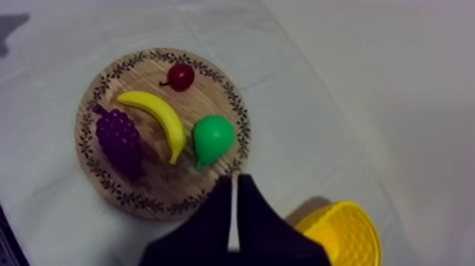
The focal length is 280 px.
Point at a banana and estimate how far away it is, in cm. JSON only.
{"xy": [170, 122], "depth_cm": 42.8}
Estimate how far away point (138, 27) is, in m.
0.48
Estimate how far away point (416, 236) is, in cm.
57.0
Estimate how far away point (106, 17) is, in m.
0.46
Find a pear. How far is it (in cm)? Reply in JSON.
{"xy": [212, 138], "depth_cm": 42.2}
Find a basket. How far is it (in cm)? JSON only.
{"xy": [347, 234], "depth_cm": 49.0}
